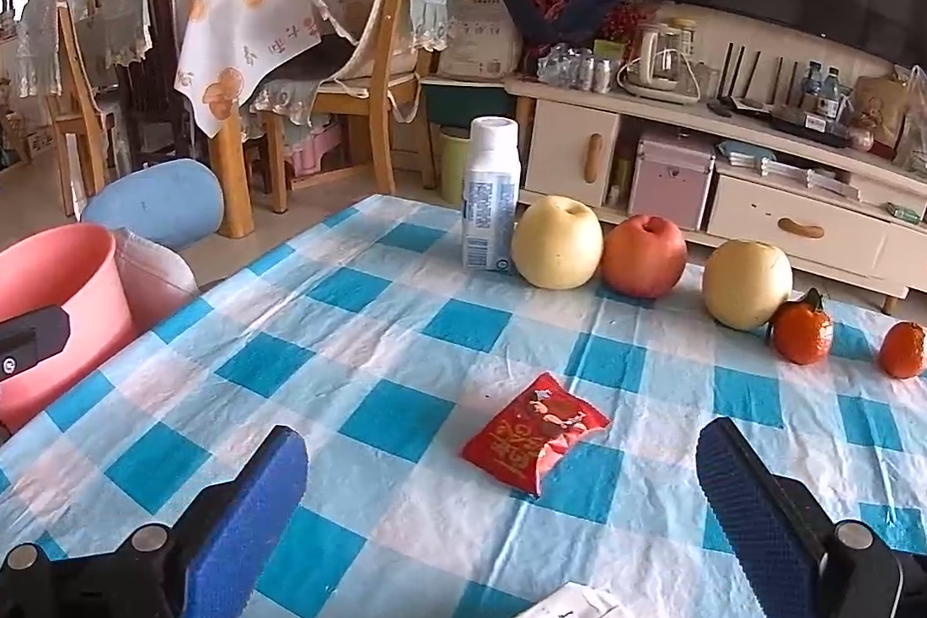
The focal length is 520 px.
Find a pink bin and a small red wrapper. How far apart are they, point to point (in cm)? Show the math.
Pink bin: at (66, 266), depth ≈ 39.1 cm
Small red wrapper: at (543, 422), depth ≈ 28.6 cm
Difference in the image plane ≈ 47.9 cm
Depth difference = 39.1 - 28.6 = 10.5 cm
Distance = sqrt(difference in the image plane^2 + depth difference^2) = sqrt(47.9^2 + 10.5^2) = 49.0 cm
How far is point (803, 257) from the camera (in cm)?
132.5
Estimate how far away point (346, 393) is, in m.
0.328
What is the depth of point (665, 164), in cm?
134.1
